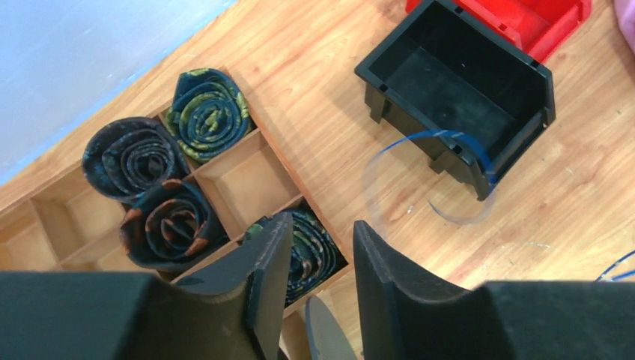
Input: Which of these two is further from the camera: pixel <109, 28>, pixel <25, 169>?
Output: pixel <25, 169>
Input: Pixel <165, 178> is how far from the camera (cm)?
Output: 31.9cm
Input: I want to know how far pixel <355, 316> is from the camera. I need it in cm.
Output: 34.4cm
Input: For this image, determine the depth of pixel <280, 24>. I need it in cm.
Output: 41.7cm
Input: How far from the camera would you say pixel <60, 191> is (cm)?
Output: 36.6cm
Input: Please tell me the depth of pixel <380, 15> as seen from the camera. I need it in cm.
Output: 40.9cm
